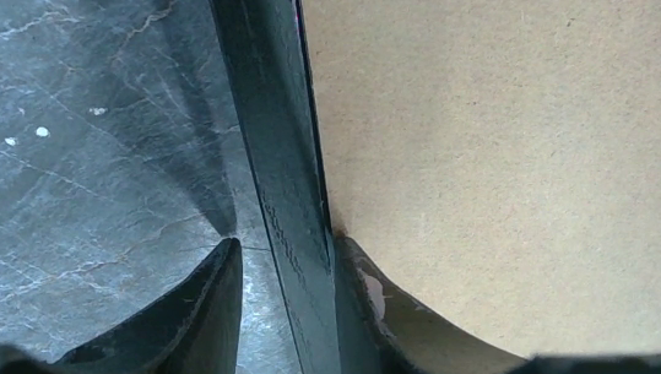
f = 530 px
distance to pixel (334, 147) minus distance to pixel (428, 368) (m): 0.06
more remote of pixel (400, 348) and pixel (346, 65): pixel (346, 65)
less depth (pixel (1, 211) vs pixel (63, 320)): pixel (1, 211)
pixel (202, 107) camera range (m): 0.12
